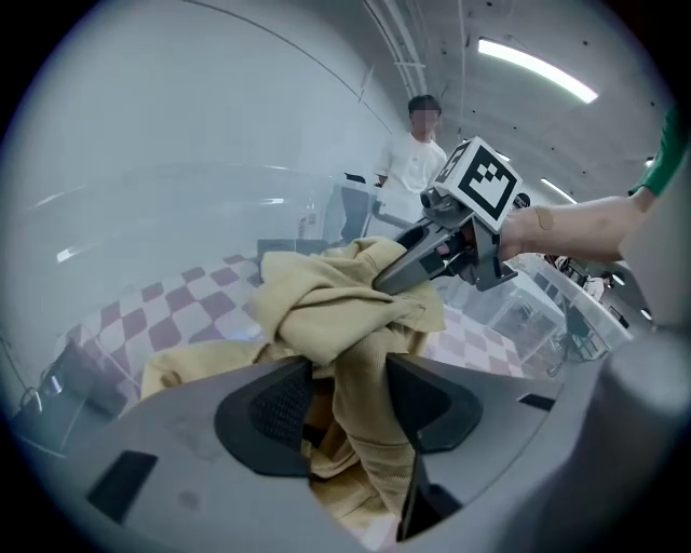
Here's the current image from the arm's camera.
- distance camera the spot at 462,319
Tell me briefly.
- It's 19.0 inches away.
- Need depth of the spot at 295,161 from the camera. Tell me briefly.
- The depth is 51.6 inches.
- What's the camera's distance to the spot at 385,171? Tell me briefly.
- It's about 38.0 inches away.
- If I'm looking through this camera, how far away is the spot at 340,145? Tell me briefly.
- Depth: 65.1 inches.
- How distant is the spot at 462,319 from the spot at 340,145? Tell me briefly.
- Approximately 83.9 inches.
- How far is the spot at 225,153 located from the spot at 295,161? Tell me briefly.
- About 26.1 inches, straight-line.
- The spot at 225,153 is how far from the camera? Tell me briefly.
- The spot at 225,153 sits about 31.3 inches away.
